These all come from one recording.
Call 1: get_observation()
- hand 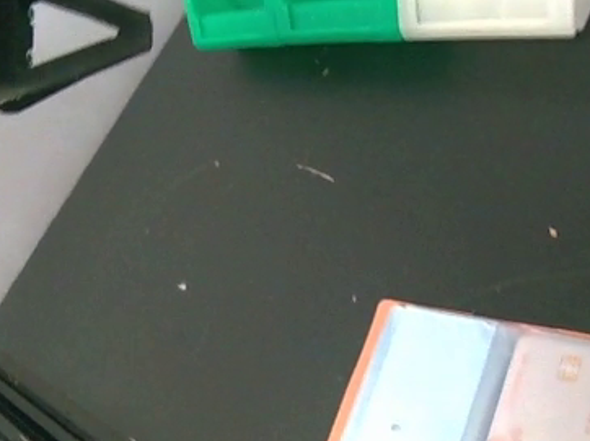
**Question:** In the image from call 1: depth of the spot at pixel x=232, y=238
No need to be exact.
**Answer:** 19in

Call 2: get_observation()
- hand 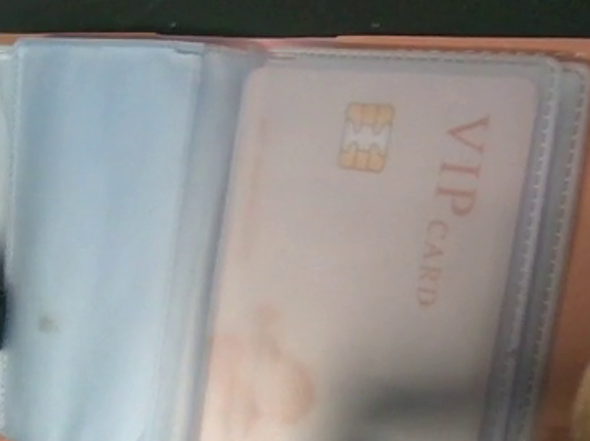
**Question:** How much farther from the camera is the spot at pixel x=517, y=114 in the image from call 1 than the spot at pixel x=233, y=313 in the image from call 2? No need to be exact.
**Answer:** 10in

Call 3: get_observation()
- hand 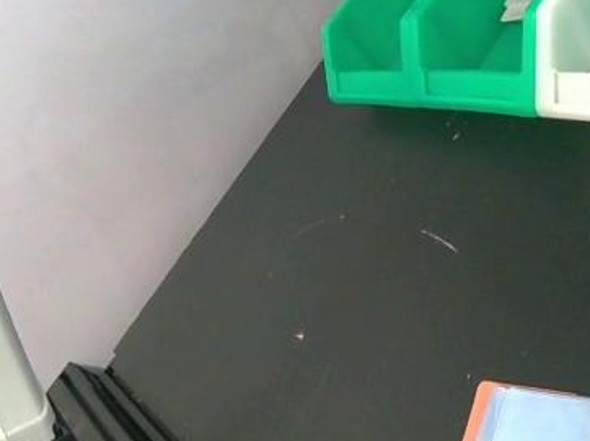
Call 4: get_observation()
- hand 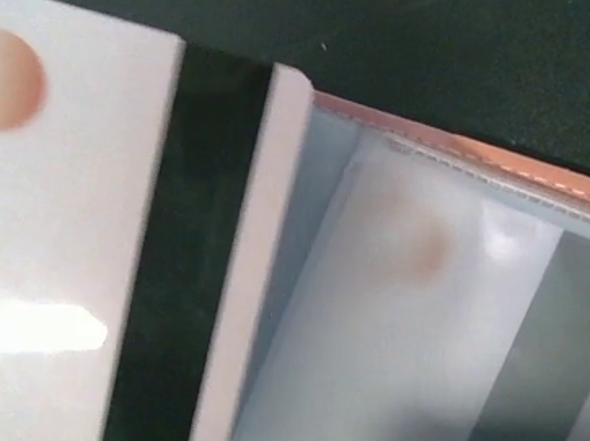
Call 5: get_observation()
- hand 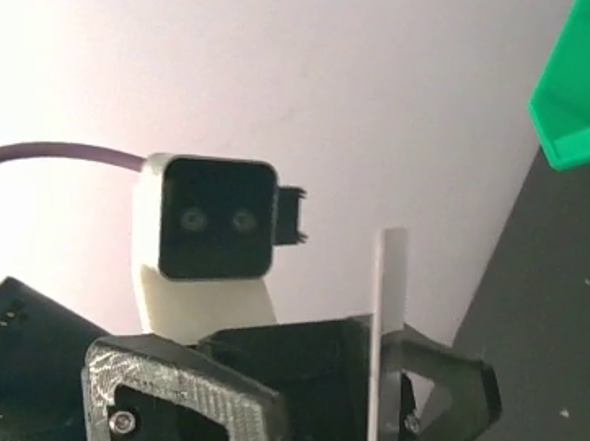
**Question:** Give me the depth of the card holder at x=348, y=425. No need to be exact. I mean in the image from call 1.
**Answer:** 13in

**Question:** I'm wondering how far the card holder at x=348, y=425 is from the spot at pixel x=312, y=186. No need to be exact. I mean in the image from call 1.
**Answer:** 7in

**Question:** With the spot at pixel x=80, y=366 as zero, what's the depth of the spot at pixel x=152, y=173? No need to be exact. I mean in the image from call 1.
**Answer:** 4in

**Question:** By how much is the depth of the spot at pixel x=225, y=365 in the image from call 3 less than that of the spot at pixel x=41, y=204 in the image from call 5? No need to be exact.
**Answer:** 7in

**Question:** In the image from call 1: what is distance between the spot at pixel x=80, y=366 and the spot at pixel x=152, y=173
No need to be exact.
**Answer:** 7in

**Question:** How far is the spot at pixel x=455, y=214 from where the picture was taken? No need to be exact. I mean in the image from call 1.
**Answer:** 14in

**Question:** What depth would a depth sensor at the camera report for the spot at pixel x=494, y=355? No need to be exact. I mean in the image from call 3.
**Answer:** 14in

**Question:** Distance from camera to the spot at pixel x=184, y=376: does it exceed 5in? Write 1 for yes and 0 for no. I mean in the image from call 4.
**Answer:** 0

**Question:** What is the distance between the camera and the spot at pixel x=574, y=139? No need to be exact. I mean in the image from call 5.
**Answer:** 21in

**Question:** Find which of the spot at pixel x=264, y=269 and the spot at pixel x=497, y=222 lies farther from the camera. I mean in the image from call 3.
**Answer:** The spot at pixel x=264, y=269

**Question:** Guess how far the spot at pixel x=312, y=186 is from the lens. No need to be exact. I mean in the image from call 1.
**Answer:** 18in

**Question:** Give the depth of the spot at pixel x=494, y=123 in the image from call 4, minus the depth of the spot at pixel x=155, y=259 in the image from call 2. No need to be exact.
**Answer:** -1in

